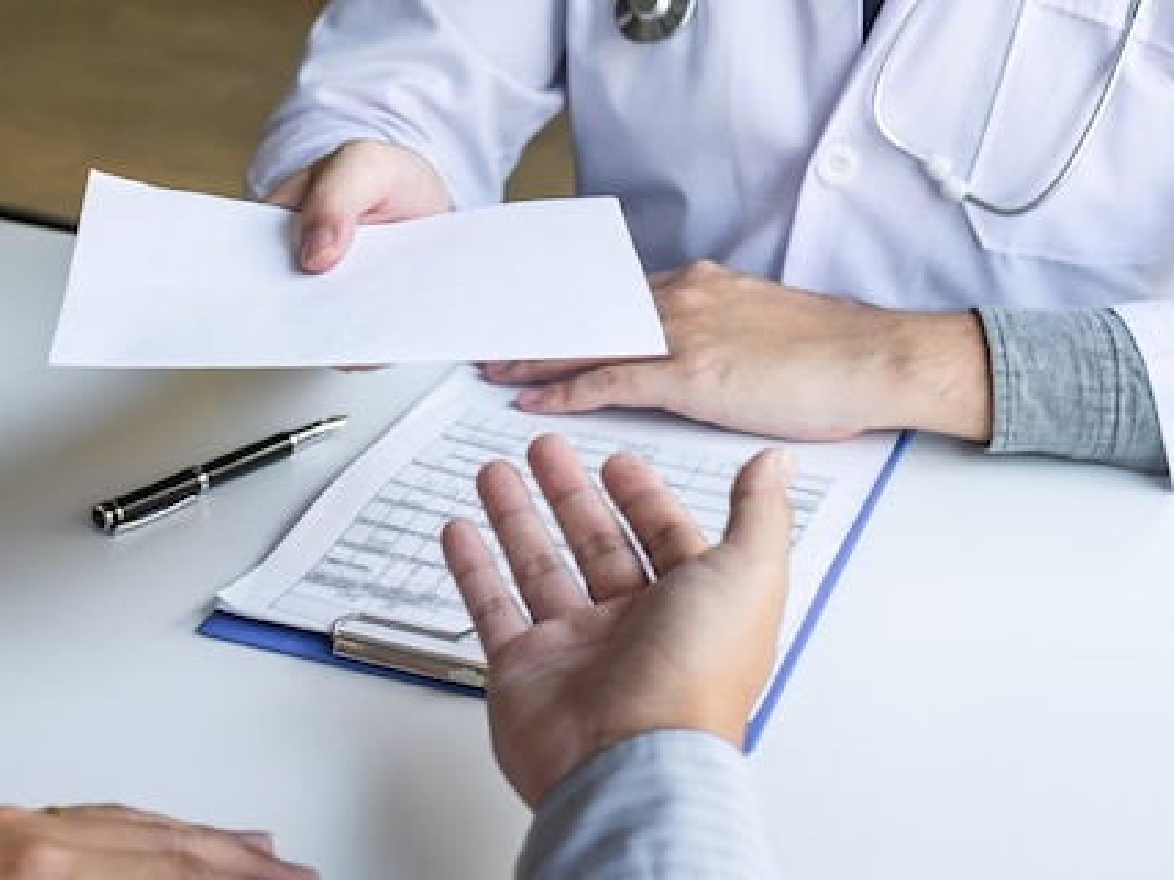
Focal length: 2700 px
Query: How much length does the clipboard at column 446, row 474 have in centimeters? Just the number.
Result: 27.8
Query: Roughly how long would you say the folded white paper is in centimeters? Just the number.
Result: 23.4
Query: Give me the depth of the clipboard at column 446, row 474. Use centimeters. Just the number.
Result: 113.8
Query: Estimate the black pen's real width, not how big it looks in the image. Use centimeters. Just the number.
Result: 1.1
